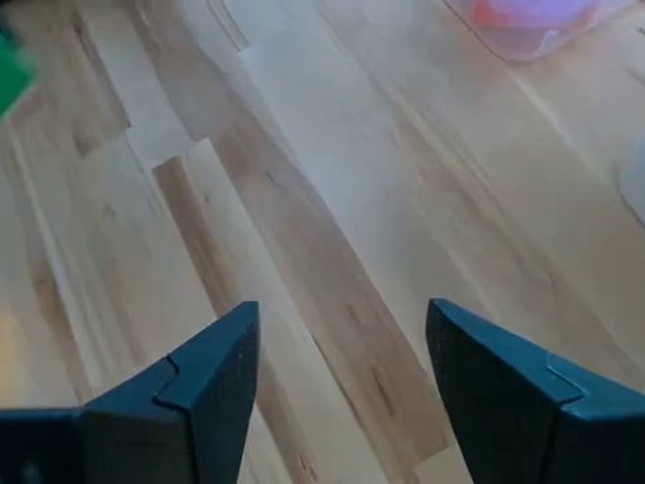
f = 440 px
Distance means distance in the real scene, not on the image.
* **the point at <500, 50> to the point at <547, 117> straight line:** 2 inches
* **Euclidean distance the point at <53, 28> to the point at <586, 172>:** 16 inches
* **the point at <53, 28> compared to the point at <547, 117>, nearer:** the point at <547, 117>
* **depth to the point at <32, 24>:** 14 inches
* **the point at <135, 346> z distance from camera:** 10 inches
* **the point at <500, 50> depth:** 11 inches
